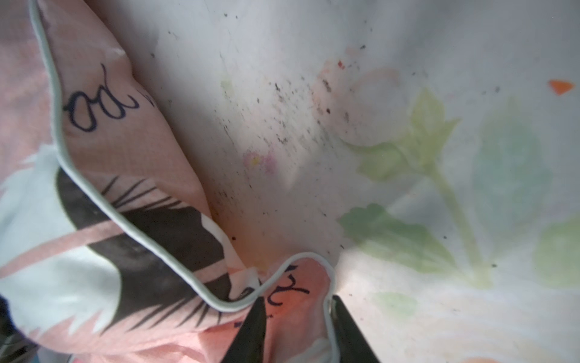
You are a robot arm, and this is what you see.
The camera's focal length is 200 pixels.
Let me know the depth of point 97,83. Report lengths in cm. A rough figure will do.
The camera is 11cm from point 97,83.
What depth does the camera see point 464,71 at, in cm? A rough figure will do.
Roughly 7cm from the viewpoint.
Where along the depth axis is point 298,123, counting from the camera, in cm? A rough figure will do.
Around 11cm.
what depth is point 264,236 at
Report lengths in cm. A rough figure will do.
The camera is 15cm from point 264,236.
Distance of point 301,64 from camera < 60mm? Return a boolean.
false
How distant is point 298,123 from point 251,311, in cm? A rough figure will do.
My estimate is 8cm.
